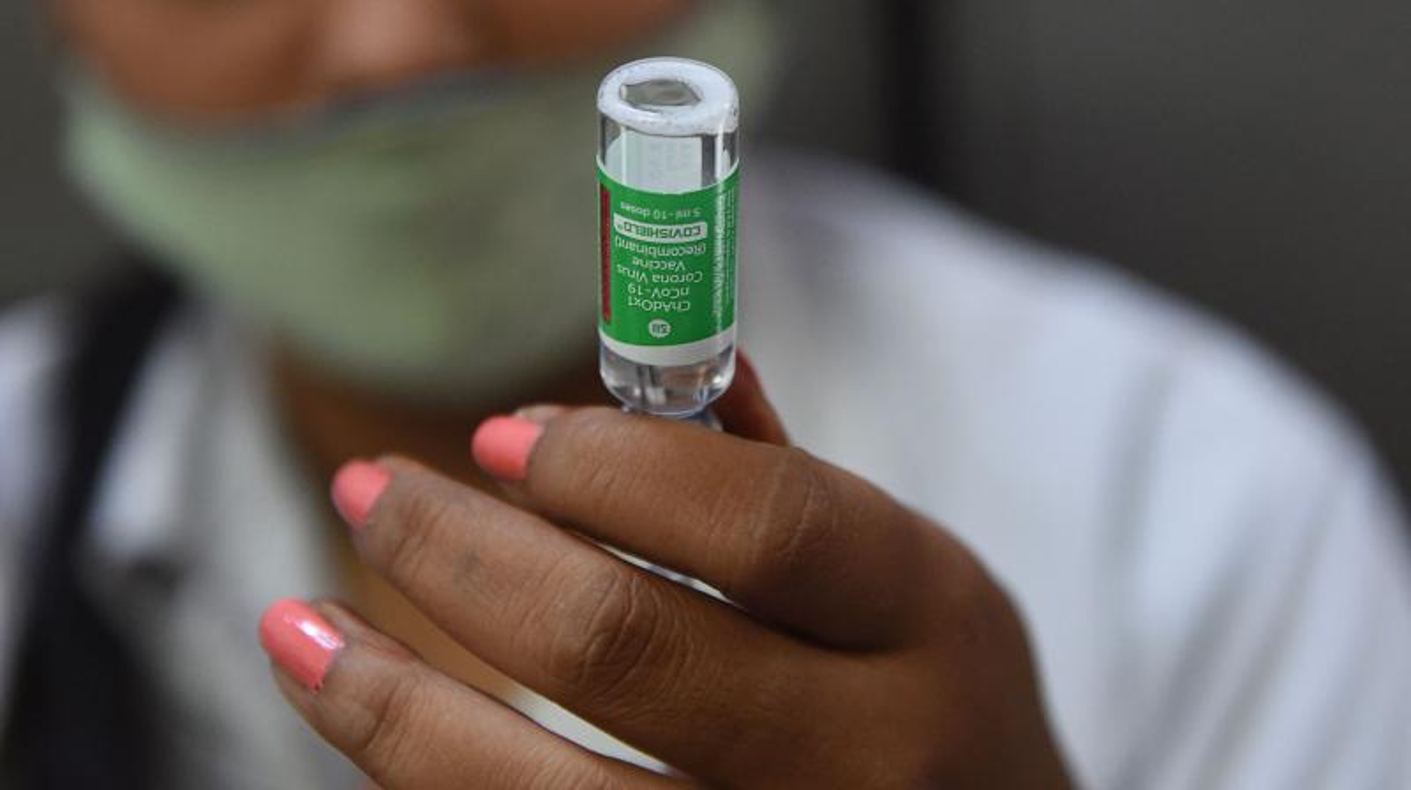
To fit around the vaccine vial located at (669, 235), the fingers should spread 18 mm.
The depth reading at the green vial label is 325 mm.
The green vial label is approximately 22 mm in width.
